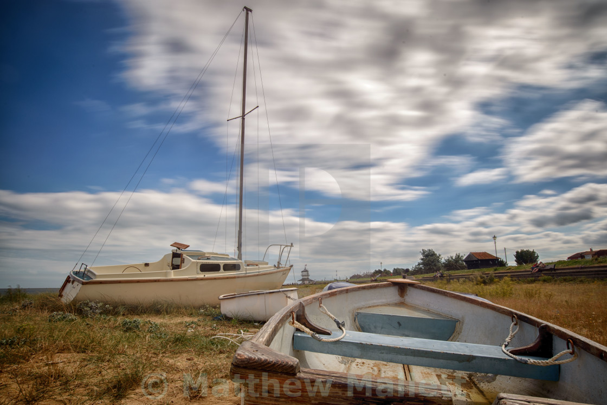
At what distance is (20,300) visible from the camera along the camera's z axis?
34.8ft

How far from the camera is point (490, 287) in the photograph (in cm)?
1552

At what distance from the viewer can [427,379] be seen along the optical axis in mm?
3270

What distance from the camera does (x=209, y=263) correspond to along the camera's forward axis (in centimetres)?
1136

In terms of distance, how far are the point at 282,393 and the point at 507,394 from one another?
3.79 ft

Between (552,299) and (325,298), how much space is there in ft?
39.3

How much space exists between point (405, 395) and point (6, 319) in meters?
9.41

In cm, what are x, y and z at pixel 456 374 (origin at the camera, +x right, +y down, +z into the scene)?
(171, 193, 333)

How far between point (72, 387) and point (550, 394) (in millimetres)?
4819

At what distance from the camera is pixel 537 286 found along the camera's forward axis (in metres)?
17.5

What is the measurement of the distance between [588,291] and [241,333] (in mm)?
17949

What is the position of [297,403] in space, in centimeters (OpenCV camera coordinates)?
(-3, 112, 165)

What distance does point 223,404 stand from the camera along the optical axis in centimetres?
339

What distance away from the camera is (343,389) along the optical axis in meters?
1.59

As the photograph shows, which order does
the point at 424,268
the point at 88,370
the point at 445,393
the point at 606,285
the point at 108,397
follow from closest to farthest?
the point at 445,393 < the point at 108,397 < the point at 88,370 < the point at 606,285 < the point at 424,268

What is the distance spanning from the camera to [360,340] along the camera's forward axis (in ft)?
9.41

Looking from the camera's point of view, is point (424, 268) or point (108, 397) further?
point (424, 268)

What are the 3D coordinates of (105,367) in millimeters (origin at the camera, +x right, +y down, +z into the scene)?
(-2632, 2199, 3965)

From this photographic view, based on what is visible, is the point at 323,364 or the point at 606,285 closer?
the point at 323,364

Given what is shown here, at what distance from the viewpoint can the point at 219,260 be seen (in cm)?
1169

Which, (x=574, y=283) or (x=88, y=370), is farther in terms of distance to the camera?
(x=574, y=283)

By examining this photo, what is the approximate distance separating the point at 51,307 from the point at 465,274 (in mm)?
31948

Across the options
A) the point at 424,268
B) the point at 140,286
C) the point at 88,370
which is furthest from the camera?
the point at 424,268
